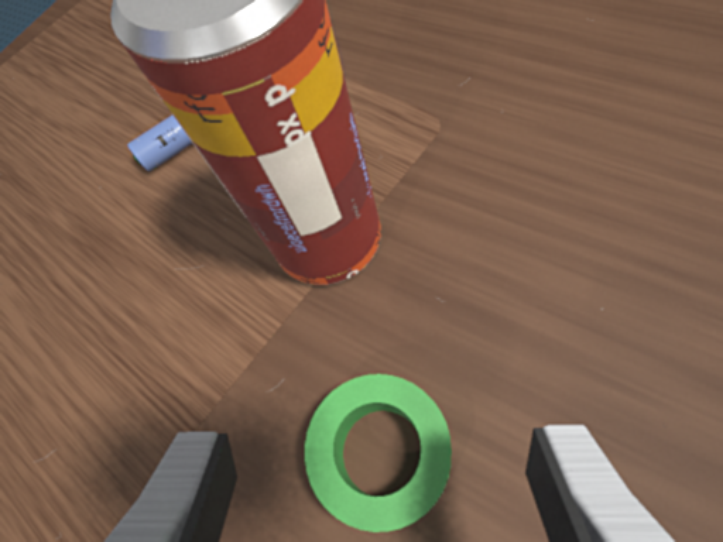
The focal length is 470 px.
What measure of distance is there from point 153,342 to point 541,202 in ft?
0.640

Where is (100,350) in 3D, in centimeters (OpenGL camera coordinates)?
(-12.5, -3.8, -22.7)

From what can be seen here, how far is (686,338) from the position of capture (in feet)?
0.611

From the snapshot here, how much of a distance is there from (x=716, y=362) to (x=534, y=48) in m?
0.185

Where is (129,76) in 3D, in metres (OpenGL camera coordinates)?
(-0.154, 0.129, -0.313)

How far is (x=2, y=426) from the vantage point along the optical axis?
218mm

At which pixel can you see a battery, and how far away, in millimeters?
(160, 144), 260 millimeters

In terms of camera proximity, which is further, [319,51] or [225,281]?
[225,281]

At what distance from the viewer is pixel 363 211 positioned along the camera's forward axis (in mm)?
189

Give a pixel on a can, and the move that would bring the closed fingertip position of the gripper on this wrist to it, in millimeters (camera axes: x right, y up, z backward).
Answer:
(266, 120), offset (-29, 82, -15)

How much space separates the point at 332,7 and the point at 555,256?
0.724 feet

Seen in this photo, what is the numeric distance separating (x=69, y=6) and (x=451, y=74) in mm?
304

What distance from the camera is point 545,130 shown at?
24.0 centimetres

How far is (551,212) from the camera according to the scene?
22.0 centimetres

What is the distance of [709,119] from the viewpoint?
0.227 metres

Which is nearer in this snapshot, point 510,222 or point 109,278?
point 510,222

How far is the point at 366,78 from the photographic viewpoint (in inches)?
10.91

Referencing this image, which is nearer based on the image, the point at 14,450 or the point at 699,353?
the point at 699,353

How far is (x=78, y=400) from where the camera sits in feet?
0.713
